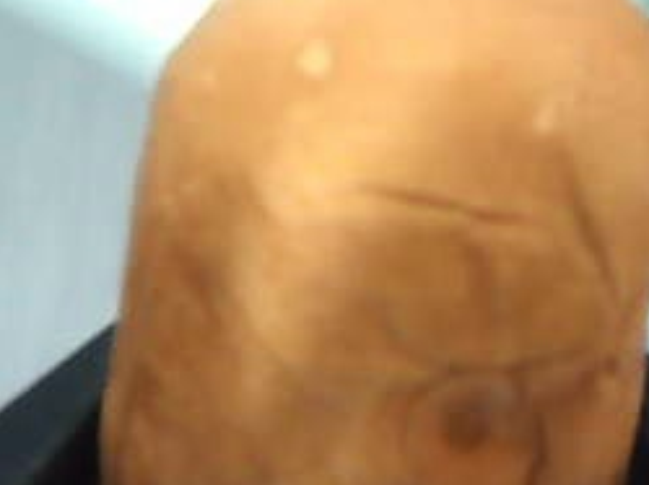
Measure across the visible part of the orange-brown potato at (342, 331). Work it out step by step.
Physical size: about 4.1 cm
Endpoints: (126, 299), (642, 377)
Size in pixels = sqrt((642 - 126)^2 + (377 - 299)^2) = 522 px
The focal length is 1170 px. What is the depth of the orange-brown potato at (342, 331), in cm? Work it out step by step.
Depth = focal length * physical size / size in pixels = 1170 * 4.1 / 522 = 9.2 cm
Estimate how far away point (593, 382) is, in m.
0.09
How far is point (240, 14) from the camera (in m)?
0.09
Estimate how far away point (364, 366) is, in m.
0.09
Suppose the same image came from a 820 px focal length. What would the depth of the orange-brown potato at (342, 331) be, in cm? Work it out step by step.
Depth = focal length * physical size / size in pixels = 820 * 4.1 / 522 = 6.4 cm
